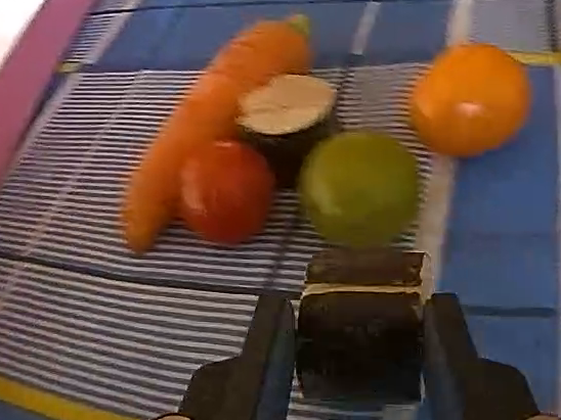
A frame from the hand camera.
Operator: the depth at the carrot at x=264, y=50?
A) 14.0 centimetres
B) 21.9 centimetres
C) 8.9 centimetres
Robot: B) 21.9 centimetres
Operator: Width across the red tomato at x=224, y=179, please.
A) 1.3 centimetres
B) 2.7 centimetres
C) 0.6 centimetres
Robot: B) 2.7 centimetres
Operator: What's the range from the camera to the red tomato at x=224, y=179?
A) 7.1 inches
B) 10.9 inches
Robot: A) 7.1 inches
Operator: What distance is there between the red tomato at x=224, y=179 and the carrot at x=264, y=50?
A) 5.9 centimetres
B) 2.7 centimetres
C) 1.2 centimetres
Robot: A) 5.9 centimetres
